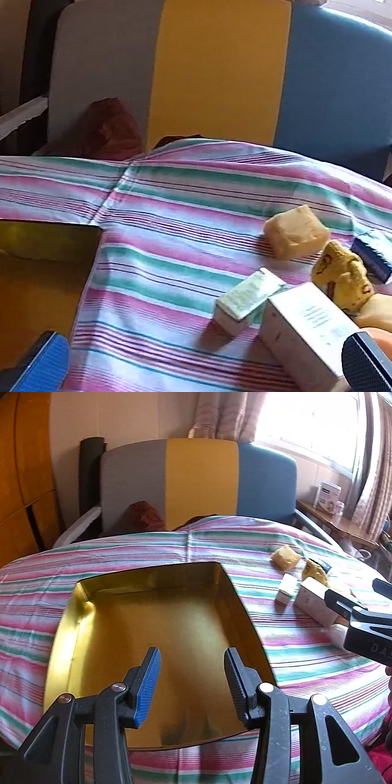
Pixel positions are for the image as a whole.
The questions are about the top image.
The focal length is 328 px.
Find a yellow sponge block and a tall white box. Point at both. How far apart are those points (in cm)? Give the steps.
Yellow sponge block: pixel (295, 232), depth ≈ 37.9 cm
Tall white box: pixel (308, 344), depth ≈ 22.9 cm
Offset across the image ≈ 9.1 cm
Depth offset = 37.9 − 22.9 = 15.0 cm
Total distance = √(offset across the image² + depth offset²) = √(9.1² + 15.0²) = 17.5 cm
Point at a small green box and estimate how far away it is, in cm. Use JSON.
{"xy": [244, 298], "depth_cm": 28.9}
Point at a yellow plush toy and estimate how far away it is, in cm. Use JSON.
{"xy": [345, 277], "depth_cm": 30.5}
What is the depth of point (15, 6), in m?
0.968
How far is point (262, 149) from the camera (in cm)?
51.0
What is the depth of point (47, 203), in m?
0.425
